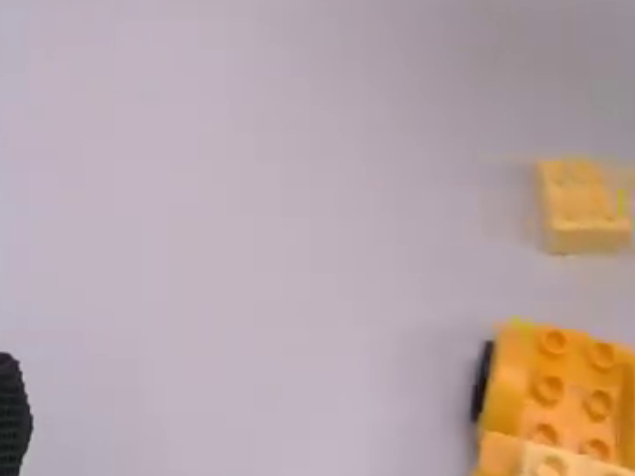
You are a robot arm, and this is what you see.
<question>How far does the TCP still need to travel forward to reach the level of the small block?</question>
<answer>6.3 in.</answer>
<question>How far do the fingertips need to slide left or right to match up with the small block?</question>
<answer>Right 3.6 in.</answer>
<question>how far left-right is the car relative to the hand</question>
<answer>Right 2.5 in.</answer>
